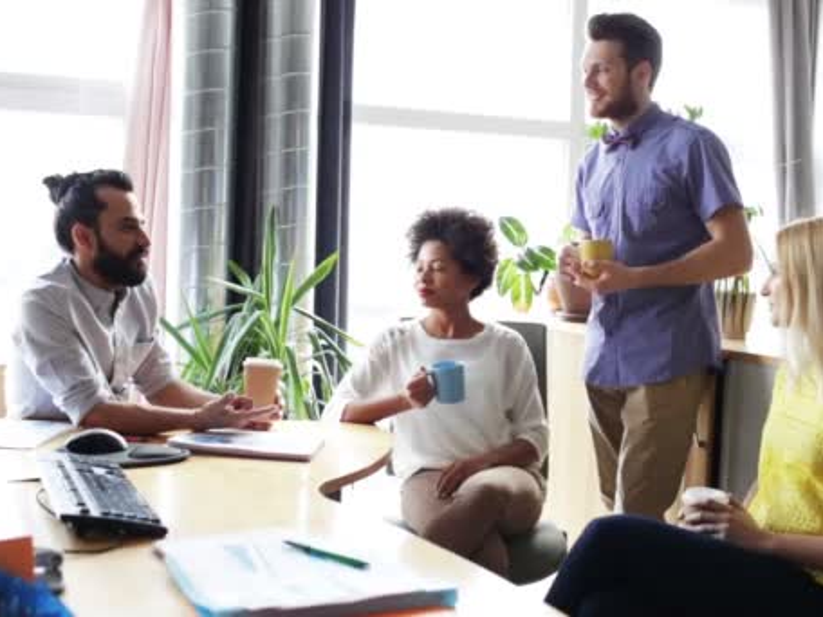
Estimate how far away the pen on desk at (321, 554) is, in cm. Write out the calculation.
Edges: (284, 542), (368, 566)
Physical size ~ 10.9 cm
Size in the image = sqrt((368 - 284)**2 + (566 - 542)**2) = 87 px
Focal length ~ 1060 px
Distance from the camera = focal length * physical size / size in the image = 1060 * 10.9 / 87 = 132.8 cm
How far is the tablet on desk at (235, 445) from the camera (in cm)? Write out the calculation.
Edges: (168, 439), (319, 448)
Physical size ~ 30.2 cm
Size in the image = sqrt((319 - 168)**2 + (448 - 439)**2) = 151 px
Distance from the camera = focal length * physical size / size in the image = 1060 * 30.2 / 151 = 212.0 cm
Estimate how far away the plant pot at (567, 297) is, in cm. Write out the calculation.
Edges: (566, 275), (566, 319)
Physical size ~ 14.4 cm
Size in the image = 319 - 275 = 44 px
Distance from the camera = focal length * physical size / size in the image = 1060 * 14.4 / 44 = 346.9 cm
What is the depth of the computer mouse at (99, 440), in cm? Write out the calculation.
Edges: (65, 444), (128, 444)
Physical size ~ 11.8 cm
Size in the image = 128 - 65 = 63 px
Distance from the camera = focal length * physical size / size in the image = 1060 * 11.8 / 63 = 198.5 cm
